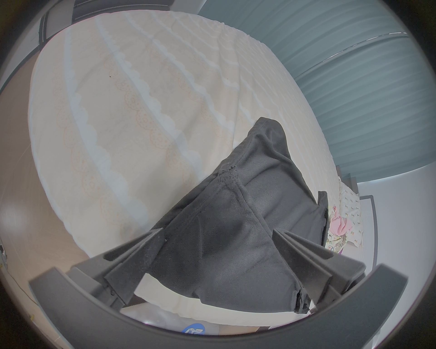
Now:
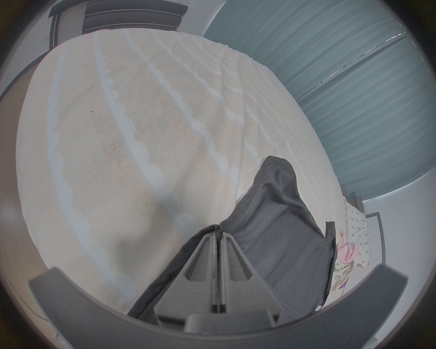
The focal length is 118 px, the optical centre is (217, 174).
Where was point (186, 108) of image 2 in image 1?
[189, 75]
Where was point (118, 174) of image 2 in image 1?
[138, 119]
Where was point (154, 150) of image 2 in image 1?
[165, 103]
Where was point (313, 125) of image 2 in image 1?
[311, 104]
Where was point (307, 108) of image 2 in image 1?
[305, 87]
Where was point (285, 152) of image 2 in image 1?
[278, 118]
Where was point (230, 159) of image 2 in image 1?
[227, 116]
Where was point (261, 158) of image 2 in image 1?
[254, 119]
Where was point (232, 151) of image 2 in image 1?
[228, 110]
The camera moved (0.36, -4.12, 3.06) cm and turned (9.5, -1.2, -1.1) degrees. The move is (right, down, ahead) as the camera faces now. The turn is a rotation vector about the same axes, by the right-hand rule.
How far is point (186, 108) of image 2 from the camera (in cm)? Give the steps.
Same point in image 1: (189, 75)
Lens distortion: too large to triangulate
Depth by eye ≈ 14.3 cm
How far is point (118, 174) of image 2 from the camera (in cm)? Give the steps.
Same point in image 1: (138, 119)
Lens distortion: too large to triangulate
Depth by eye ≈ 8.2 cm
